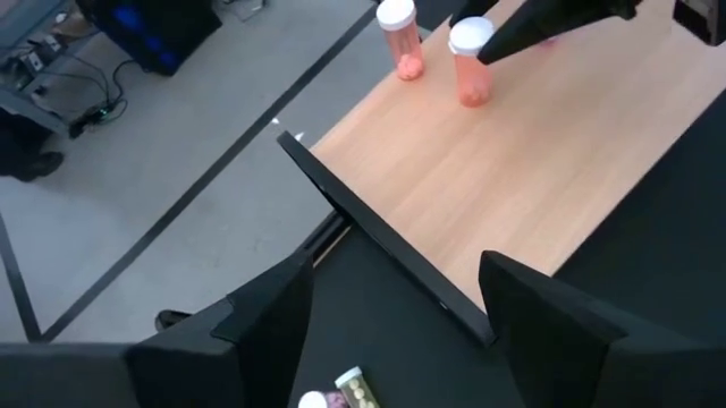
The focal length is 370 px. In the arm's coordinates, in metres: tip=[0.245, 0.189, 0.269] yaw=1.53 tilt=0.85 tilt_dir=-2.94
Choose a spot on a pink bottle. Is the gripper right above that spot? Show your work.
Pink bottle: at (404, 51)
Spot straight below the gripper: (455, 354)
Error right in the image ~ -0.006 m
Error up in the image ~ 0.198 m
Image right, in the arm's axes = (cos(yaw), sin(yaw)) = (cos(1.53), sin(1.53)) = (0.041, 0.999)
Image up, in the arm's axes = (-sin(yaw), cos(yaw)) = (-0.999, 0.041)
Move = error right * image right + error up * image up = -0.006 * (0.041, 0.999) + 0.198 * (-0.999, 0.041) = (-0.198, 0.002) m
New position = tip + move = (0.245, 0.189) + (-0.198, 0.002) = (0.047, 0.191) m
Distance to move = sqrt((-0.198)**2 + 0.002**2) = 0.198 m
Lined up (within 0.02 m)? 0.198 >= 0.02, so no
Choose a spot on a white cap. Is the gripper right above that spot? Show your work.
White cap: at (472, 32)
Spot straight below the gripper: (455, 354)
Error right in the image ~ 0.040 m
Error up in the image ~ 0.163 m
Image right, in the arm's axes = (cos(yaw), sin(yaw)) = (cos(1.53), sin(1.53)) = (0.041, 0.999)
Image up, in the arm's axes = (-sin(yaw), cos(yaw)) = (-0.999, 0.041)
Move = error right * image right + error up * image up = 0.040 * (0.041, 0.999) + 0.163 * (-0.999, 0.041) = (-0.161, 0.047) m
New position = tip + move = (0.245, 0.189) + (-0.161, 0.047) = (0.084, 0.236) m
Distance to move = sqrt((-0.161)**2 + 0.047**2) = 0.168 m
Lined up (within 0.02 m)? 0.168 >= 0.02, so no
